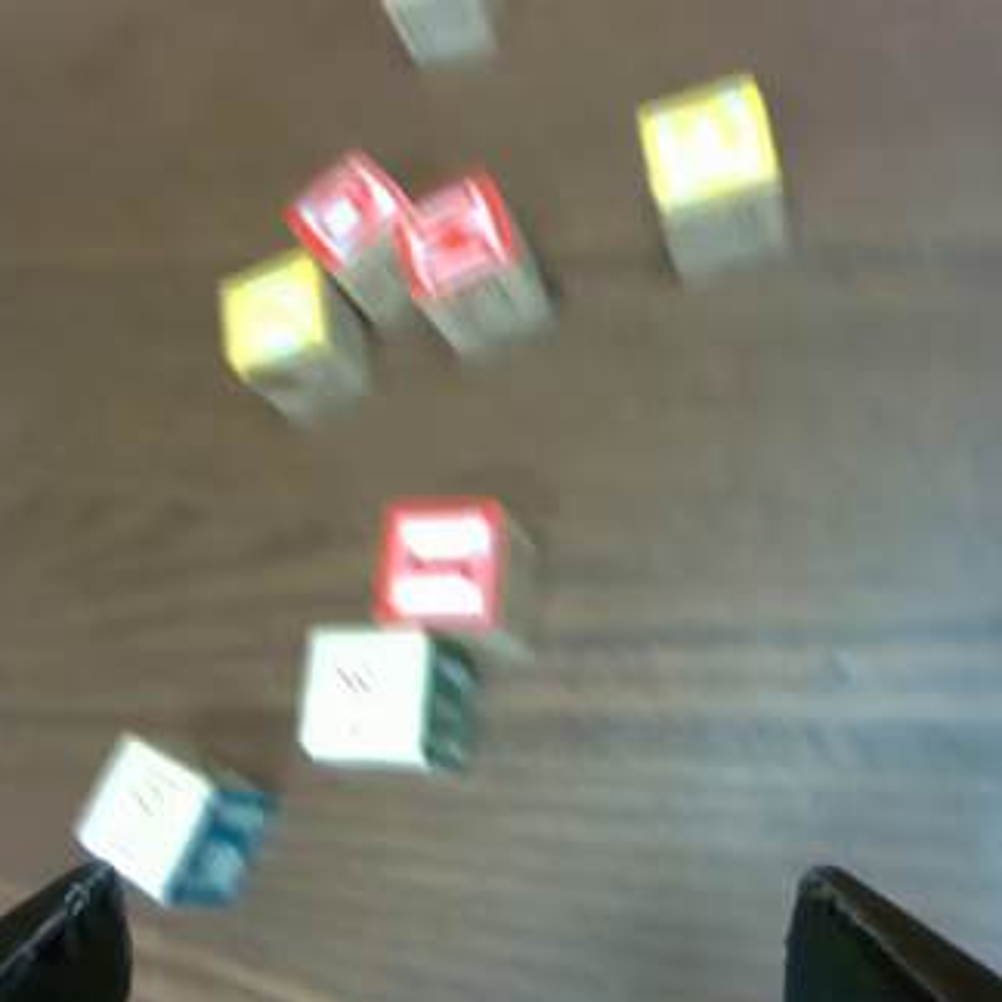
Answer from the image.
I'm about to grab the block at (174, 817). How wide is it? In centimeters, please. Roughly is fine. About 4 centimeters, judging by the image.
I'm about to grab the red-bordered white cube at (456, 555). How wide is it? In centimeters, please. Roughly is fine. About 4 centimeters, judging by the image.
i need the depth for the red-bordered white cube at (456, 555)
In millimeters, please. The camera is 236 millimeters from the red-bordered white cube at (456, 555).
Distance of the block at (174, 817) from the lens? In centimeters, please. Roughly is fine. I'd estimate 24 centimeters.
